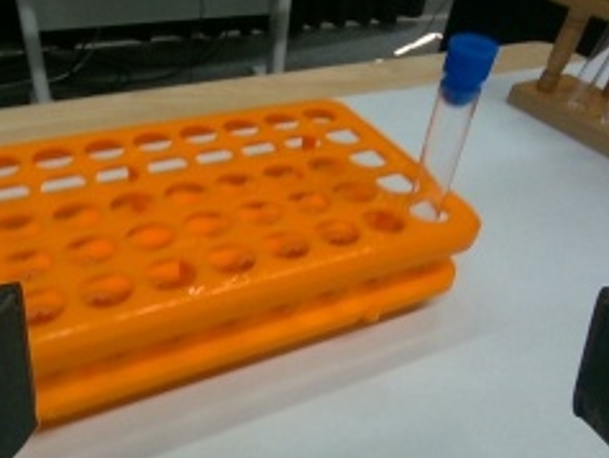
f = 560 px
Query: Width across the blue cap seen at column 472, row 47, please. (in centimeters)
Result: 1.4 cm
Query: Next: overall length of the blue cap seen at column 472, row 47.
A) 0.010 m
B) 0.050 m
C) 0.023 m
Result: C
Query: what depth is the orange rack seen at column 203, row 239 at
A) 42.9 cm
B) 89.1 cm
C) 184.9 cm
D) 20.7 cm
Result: D
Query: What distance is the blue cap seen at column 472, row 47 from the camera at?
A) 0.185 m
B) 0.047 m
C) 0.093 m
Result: A
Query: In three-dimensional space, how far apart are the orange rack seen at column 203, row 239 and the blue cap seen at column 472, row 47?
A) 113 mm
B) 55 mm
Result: A
